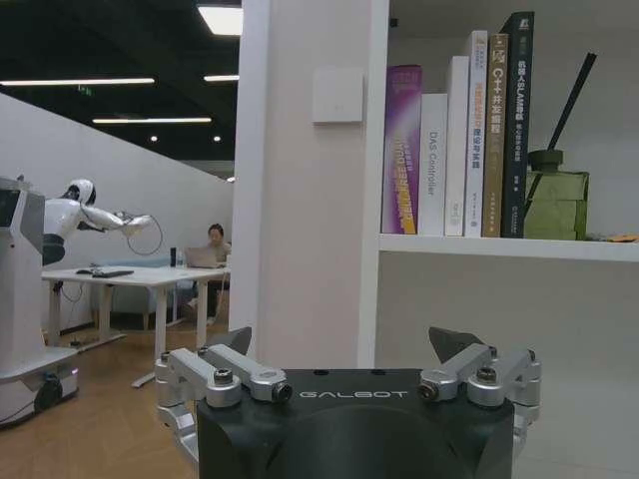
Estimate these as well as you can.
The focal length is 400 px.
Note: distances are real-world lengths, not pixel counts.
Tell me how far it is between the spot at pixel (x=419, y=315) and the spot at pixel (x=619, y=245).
around 31.4 cm
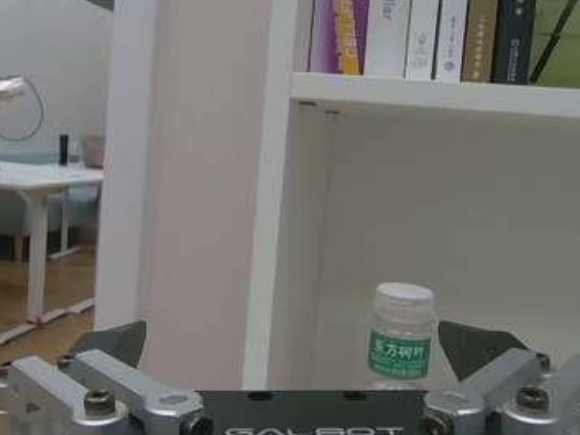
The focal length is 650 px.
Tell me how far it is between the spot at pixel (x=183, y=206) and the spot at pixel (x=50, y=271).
around 367.0 cm
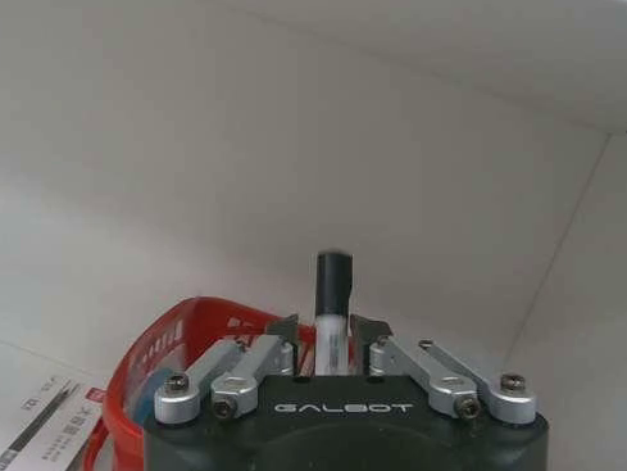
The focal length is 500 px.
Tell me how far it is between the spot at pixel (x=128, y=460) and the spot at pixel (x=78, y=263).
around 22.2 cm
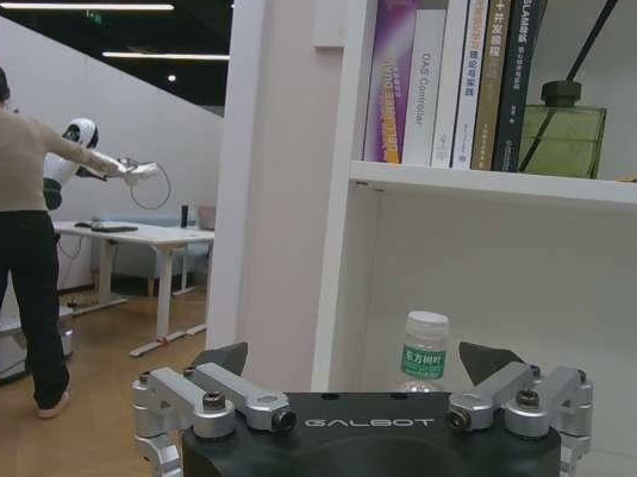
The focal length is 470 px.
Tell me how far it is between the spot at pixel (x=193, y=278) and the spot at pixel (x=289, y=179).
around 433.6 cm
